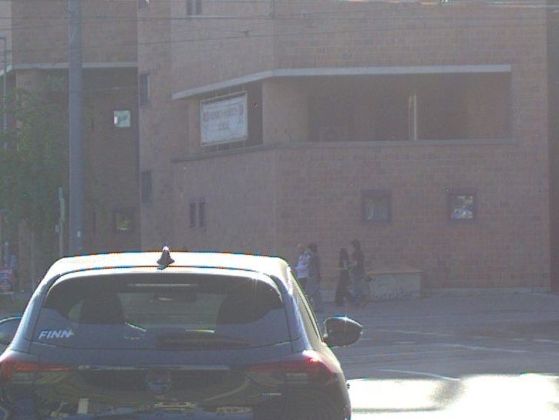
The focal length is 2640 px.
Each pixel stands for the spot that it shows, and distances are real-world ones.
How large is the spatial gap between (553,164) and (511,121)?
2686 mm

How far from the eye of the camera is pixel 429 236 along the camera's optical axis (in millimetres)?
74700

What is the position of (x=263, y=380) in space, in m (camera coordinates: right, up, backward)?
(-0.07, -0.72, -11.33)

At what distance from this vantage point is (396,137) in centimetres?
7472

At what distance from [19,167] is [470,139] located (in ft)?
46.0

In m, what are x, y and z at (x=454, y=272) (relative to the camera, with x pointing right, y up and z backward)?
(4.94, -1.75, -74.69)

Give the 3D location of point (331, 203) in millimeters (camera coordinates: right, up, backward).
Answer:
(1458, 183, -74789)

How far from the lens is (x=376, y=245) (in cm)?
7477

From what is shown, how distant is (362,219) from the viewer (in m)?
74.7

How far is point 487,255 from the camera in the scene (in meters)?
74.7

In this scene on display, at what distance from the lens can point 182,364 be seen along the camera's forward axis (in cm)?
1128

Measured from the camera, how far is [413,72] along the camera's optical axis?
74995 mm

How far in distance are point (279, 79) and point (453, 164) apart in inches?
258

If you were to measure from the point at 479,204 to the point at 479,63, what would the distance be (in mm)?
4163

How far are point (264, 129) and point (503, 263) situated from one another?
8.82 metres

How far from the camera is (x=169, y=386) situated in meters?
11.0

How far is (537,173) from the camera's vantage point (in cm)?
7462
